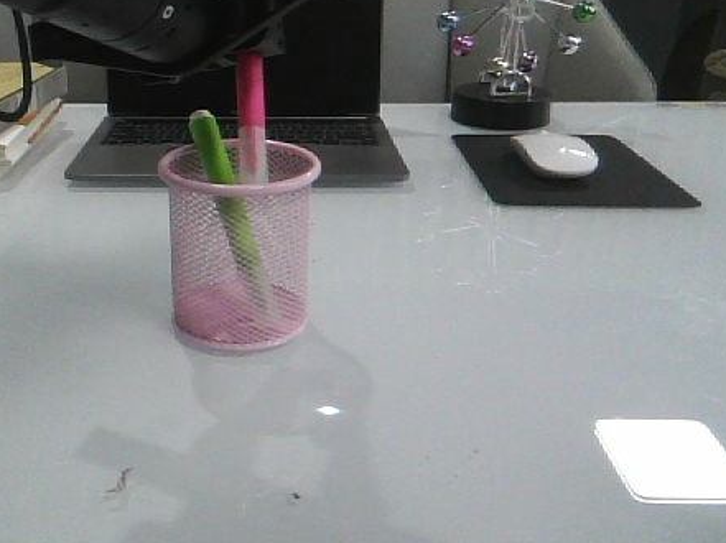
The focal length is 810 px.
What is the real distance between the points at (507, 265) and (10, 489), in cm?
36.8
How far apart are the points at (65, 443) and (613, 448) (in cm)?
25.6
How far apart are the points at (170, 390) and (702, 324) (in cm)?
31.8
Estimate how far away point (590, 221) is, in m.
0.639
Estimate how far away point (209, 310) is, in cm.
44.6
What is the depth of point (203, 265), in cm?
43.7
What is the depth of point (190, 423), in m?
0.399
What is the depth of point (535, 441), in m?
0.383
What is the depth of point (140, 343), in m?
0.472
